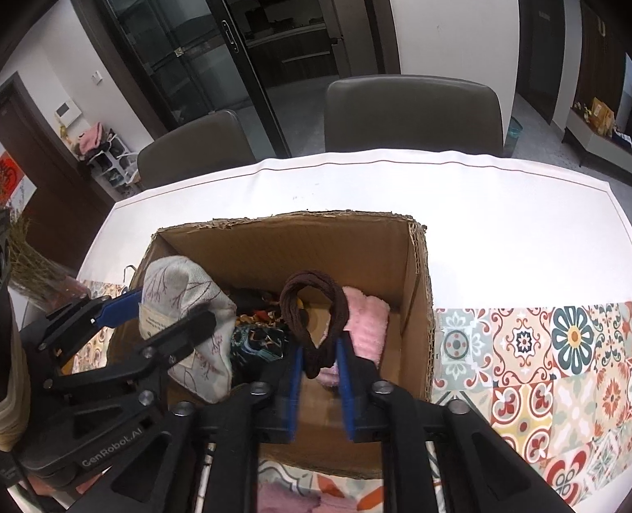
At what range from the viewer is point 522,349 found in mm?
199

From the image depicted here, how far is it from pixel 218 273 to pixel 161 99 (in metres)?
1.70

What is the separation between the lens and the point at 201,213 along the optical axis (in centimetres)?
45.9

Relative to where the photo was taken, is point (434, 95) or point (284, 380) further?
point (434, 95)

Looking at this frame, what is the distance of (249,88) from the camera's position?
1141mm

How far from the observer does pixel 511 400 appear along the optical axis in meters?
0.17

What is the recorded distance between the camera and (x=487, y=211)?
30.5cm

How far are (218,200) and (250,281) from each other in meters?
0.28

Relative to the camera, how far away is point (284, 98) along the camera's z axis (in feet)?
8.15

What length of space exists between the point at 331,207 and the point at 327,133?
0.20 metres

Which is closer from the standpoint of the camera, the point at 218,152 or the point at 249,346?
the point at 249,346

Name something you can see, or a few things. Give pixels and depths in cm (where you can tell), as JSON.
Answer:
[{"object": "brown twisted hair tie", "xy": [315, 315]}, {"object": "cardboard box", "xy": [417, 278]}, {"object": "desk", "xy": [499, 221], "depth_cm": 29.2}, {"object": "pink fluffy cloth", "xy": [366, 323], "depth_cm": 20.8}]

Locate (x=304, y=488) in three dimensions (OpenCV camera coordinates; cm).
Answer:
(-1.4, 24.1, 18.1)

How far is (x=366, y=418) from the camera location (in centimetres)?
6.7

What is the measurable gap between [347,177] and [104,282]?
596 mm

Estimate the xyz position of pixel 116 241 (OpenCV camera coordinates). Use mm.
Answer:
(-539, -50, 526)

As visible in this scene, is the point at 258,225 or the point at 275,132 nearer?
the point at 258,225

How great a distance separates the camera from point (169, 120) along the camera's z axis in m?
1.35
